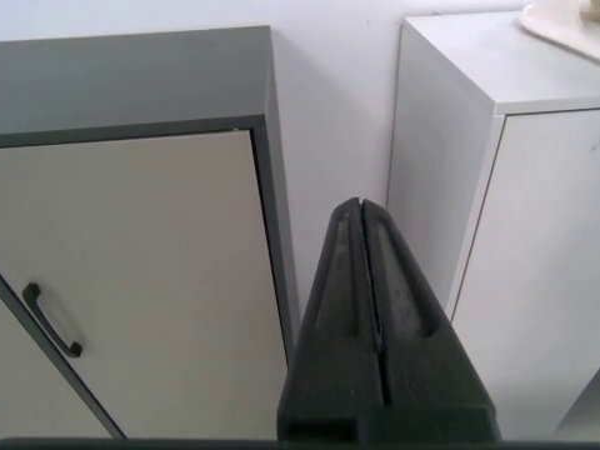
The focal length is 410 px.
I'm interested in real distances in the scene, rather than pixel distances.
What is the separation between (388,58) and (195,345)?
1.331 feet

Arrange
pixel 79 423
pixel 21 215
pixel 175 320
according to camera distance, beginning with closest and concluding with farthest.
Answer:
pixel 21 215 < pixel 175 320 < pixel 79 423

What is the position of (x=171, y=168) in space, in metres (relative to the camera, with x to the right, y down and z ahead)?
(-0.092, -0.041, 0.300)

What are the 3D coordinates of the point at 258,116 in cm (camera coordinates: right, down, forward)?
(-3.0, -7.8, 29.6)

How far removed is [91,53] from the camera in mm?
426

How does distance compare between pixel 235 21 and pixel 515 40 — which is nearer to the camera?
pixel 515 40

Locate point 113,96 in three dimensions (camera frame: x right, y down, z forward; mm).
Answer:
(-151, -104, 339)

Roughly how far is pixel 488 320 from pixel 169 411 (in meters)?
0.400

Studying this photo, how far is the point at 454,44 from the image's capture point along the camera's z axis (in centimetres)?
37.5

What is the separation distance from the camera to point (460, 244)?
0.360 metres

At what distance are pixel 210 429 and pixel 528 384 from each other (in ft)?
1.432

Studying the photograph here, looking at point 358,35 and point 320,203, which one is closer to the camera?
point 358,35

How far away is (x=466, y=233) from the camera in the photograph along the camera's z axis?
348 mm

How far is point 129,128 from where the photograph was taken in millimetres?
296

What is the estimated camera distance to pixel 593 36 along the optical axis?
1.129 feet

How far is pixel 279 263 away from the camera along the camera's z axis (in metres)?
0.366

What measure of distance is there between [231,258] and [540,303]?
33.0cm

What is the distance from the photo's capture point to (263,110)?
0.991ft

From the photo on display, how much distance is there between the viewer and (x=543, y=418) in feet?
1.955

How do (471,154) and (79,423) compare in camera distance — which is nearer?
(471,154)

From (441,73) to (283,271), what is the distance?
236 mm

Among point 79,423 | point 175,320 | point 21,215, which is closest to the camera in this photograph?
point 21,215

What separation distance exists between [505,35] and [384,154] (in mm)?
232
